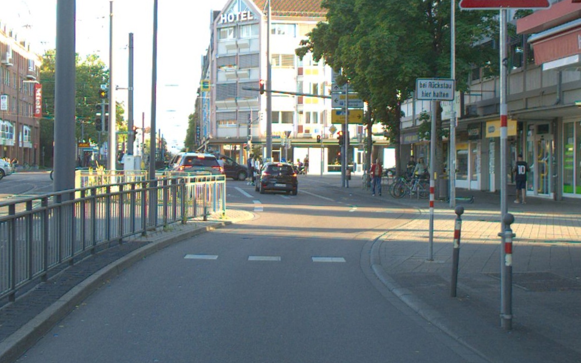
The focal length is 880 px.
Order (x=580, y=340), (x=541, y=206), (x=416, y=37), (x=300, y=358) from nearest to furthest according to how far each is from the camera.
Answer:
(x=300, y=358)
(x=580, y=340)
(x=541, y=206)
(x=416, y=37)

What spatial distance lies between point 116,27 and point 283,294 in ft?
68.9

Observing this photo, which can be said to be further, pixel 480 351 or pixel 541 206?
pixel 541 206

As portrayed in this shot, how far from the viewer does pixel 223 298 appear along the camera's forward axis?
10.0 metres

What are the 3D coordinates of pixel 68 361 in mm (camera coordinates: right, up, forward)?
(-1727, -1334, 6806)

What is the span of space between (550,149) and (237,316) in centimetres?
2868

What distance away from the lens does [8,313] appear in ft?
26.0

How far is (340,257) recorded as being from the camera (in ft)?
46.6

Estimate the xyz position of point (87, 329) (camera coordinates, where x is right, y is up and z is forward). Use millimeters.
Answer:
(-1843, -1287, 7975)

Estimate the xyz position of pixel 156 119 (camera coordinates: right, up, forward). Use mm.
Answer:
(-2572, 1131, 16796)

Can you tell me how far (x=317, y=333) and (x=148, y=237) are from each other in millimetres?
7945

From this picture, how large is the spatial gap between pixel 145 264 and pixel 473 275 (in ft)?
15.2

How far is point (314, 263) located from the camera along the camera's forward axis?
13558 mm

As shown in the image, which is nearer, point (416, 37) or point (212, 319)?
point (212, 319)

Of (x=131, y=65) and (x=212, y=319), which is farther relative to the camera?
(x=131, y=65)

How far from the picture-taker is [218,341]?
25.1 ft

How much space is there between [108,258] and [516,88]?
2923 cm

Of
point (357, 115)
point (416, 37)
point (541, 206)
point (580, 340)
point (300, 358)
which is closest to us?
point (300, 358)

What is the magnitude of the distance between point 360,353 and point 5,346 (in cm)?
283

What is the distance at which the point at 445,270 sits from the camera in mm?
12657

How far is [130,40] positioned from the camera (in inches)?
1461

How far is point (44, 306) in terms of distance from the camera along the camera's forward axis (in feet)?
27.5

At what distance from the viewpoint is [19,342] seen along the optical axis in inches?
269
